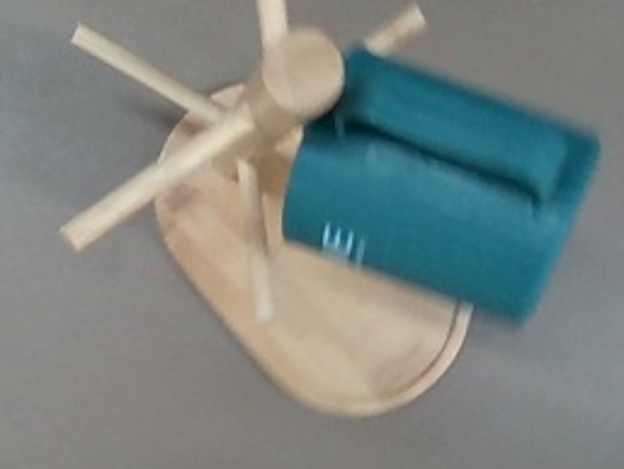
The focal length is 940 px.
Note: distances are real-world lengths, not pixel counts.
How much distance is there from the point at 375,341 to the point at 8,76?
0.27 m

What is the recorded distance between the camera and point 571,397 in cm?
60.3

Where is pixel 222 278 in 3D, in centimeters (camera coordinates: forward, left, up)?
(55.6, 5.4, -2.7)

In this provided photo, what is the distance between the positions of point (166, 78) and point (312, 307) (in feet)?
0.63

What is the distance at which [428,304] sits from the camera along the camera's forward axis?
1.894 ft

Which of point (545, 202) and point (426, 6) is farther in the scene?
point (426, 6)

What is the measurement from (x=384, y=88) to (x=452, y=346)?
29.2 centimetres

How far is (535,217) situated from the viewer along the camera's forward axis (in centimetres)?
32.8

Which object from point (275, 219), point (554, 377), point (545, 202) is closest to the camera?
point (545, 202)

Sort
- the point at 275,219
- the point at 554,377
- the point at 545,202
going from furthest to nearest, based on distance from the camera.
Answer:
the point at 554,377 > the point at 275,219 > the point at 545,202

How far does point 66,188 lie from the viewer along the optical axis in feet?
1.81

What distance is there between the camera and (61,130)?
0.55 m

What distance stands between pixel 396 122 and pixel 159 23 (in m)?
0.28

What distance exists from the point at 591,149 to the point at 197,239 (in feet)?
0.90

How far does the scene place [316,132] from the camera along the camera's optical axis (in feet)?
1.10

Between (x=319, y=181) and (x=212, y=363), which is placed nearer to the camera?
(x=319, y=181)

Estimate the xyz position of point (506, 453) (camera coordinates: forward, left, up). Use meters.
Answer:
(0.595, -0.123, -0.140)

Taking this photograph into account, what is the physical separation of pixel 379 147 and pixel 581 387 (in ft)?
1.11

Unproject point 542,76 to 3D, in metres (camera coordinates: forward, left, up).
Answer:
(0.601, -0.141, 0.095)

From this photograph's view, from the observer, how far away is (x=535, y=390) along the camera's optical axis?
59.9cm

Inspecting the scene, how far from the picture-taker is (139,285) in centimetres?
55.8

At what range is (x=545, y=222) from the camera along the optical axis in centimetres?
32.8

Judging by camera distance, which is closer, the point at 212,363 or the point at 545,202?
the point at 545,202
